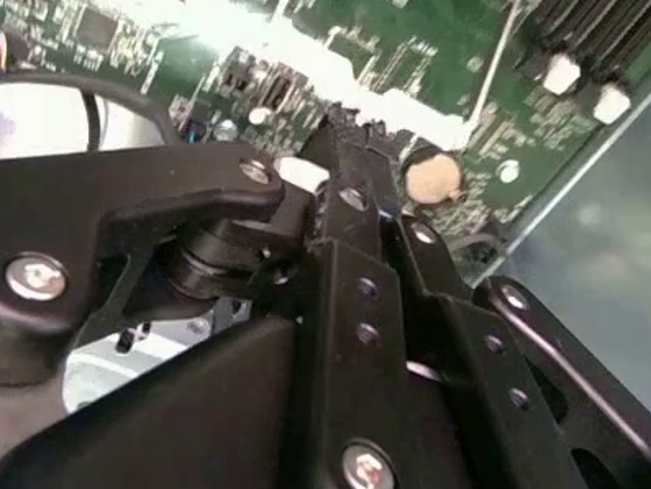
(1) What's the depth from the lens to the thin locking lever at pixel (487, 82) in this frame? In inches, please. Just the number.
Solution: 8.3
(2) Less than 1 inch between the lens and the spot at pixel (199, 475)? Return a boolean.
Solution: false
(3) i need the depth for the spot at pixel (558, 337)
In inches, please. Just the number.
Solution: 4.6
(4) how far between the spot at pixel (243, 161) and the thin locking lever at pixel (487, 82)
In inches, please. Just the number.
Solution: 4.7
